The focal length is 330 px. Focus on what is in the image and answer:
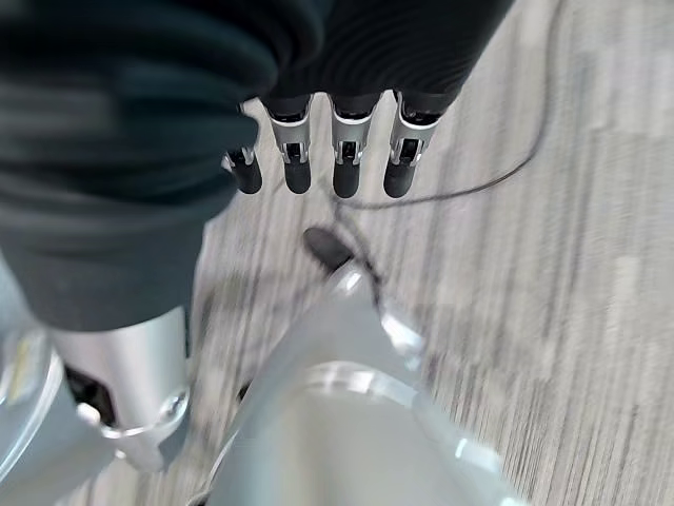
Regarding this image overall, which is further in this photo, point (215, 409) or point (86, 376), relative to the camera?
point (215, 409)

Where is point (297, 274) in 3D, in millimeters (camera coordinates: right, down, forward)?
(-45, 11, 627)

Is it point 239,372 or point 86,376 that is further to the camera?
point 239,372

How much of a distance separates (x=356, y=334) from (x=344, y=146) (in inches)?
6.73

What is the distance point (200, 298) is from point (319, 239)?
10.34 inches

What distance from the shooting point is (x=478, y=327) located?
0.58 meters

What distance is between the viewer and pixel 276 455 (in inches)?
5.94

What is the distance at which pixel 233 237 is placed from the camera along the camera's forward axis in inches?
25.52

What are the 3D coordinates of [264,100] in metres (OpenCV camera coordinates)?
(-0.018, -0.055, 0.110)

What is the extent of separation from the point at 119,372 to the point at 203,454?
687 mm

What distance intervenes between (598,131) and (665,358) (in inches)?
15.20

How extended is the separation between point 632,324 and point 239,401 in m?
0.68

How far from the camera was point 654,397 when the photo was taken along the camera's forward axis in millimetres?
526

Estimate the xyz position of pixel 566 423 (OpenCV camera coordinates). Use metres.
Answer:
(0.401, 0.253, 0.544)

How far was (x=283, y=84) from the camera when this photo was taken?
8.8 centimetres

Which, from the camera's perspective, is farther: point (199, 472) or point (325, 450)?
point (199, 472)

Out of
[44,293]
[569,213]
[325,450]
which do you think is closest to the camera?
[44,293]

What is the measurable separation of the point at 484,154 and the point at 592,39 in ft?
0.85

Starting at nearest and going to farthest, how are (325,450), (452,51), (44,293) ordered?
(44,293)
(452,51)
(325,450)

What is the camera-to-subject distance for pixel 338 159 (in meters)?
0.16

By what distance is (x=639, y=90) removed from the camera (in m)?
0.54

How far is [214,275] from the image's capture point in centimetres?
65.1

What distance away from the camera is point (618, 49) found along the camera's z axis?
0.55 meters
